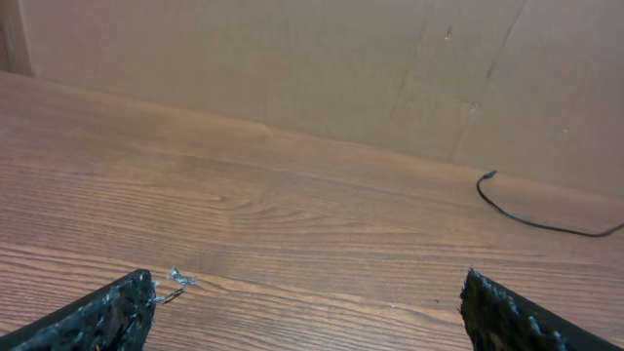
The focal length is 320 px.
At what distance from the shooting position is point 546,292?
0.368 metres

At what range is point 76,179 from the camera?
0.365 metres

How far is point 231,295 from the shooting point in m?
0.277

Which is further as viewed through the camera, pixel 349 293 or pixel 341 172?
pixel 341 172

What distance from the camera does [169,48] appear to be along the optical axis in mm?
558

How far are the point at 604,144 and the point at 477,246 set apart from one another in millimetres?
451

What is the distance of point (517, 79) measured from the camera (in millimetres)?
570

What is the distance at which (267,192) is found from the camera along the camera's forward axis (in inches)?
16.64

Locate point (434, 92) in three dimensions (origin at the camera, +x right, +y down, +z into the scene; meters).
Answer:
(0.224, -0.156, 0.585)

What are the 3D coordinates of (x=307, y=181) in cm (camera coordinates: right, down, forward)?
(-0.8, 0.8, 46.5)

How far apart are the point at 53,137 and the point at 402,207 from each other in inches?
19.55

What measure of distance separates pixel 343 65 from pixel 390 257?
1.170ft

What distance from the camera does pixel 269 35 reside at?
0.544m

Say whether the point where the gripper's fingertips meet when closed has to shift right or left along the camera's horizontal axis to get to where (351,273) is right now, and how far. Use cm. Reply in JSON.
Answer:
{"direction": "right", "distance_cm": 4.1}

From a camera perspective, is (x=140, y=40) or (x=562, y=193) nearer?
(x=140, y=40)

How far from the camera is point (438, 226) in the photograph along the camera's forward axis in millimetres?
438

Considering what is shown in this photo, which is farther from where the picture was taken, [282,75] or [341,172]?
[282,75]

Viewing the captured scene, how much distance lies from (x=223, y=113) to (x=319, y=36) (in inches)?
9.04

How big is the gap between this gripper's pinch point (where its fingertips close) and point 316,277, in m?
0.230

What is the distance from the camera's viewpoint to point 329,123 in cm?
61.8

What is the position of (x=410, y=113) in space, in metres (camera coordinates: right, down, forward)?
(0.187, -0.120, 0.606)

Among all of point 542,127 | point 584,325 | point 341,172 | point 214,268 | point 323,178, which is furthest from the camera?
point 542,127

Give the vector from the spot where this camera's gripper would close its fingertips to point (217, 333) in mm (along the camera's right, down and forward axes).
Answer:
(-74, 90, 151)

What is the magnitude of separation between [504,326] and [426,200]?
437 mm

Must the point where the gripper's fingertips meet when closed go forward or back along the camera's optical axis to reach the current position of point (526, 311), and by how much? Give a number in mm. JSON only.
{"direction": "back", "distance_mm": 26}

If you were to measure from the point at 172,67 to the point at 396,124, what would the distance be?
0.432 metres

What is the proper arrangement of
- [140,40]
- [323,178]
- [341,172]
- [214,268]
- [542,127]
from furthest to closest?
[542,127], [140,40], [341,172], [323,178], [214,268]
